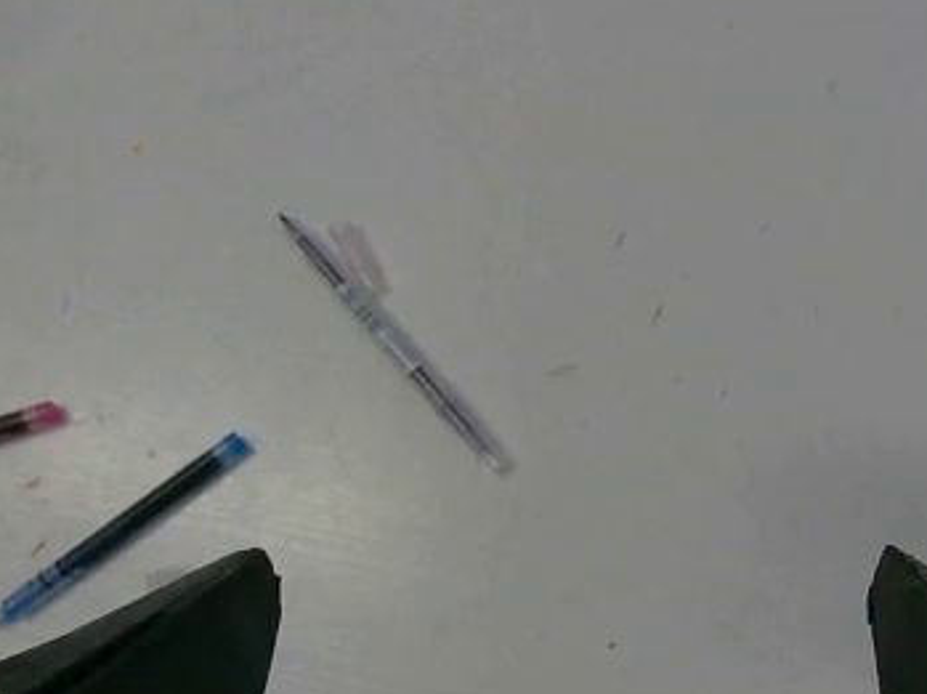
In Hebrew reading order, which of the red pen @ (38, 416) or the blue pen @ (187, 482) would be read first?
the blue pen
Which way, left or right, should the view swing so the shot moves off the blue pen @ (187, 482) and onto the red pen @ (38, 416)?
left
